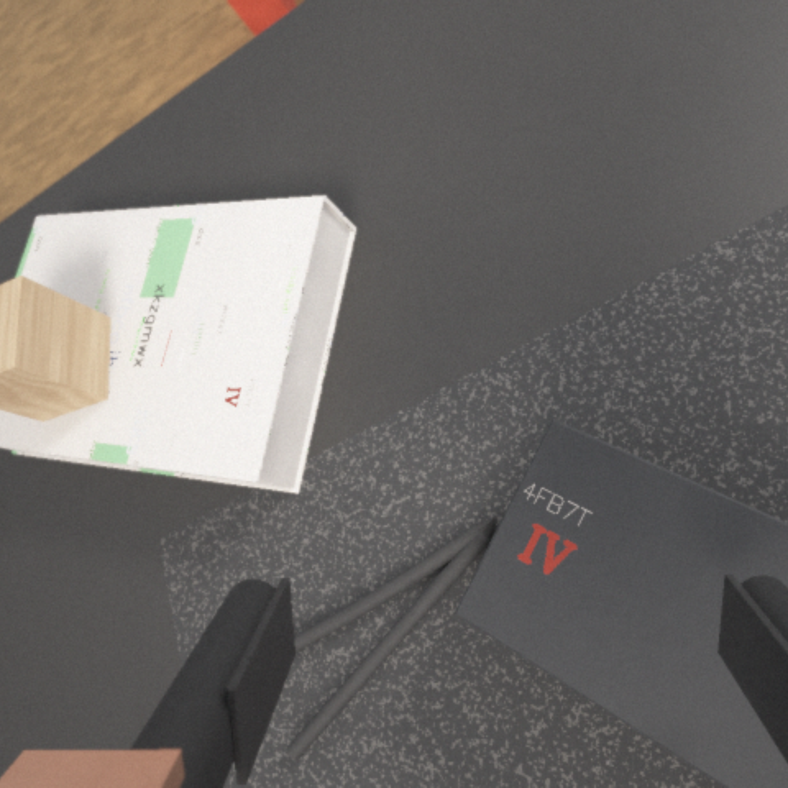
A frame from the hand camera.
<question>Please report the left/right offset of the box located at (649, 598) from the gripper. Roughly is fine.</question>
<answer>Probably 4 cm to the right.</answer>
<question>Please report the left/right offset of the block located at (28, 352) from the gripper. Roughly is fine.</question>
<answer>Probably 17 cm to the left.</answer>
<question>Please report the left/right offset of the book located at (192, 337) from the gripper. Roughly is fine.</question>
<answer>Probably 12 cm to the left.</answer>
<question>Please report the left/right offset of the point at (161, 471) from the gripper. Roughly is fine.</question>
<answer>Probably 14 cm to the left.</answer>
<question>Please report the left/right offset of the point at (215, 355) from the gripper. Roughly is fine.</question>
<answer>Probably 11 cm to the left.</answer>
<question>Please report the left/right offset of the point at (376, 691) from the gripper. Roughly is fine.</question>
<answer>Probably 4 cm to the left.</answer>
